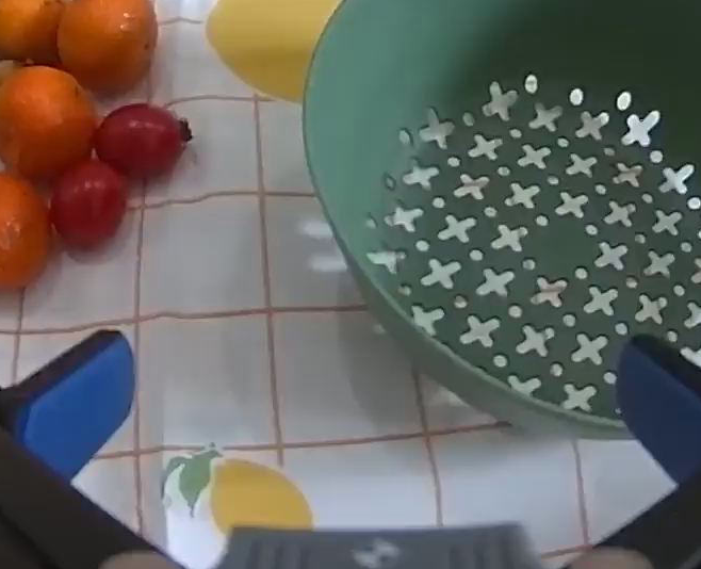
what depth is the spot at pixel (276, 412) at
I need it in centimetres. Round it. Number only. 27
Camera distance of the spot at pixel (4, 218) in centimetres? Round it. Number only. 27
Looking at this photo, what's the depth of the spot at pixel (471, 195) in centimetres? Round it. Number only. 32
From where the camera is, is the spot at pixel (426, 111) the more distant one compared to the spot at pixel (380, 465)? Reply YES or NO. YES
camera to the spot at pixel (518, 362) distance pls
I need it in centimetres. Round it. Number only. 29
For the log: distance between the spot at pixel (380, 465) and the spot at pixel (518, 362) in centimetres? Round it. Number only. 6
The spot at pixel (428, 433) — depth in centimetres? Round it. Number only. 27
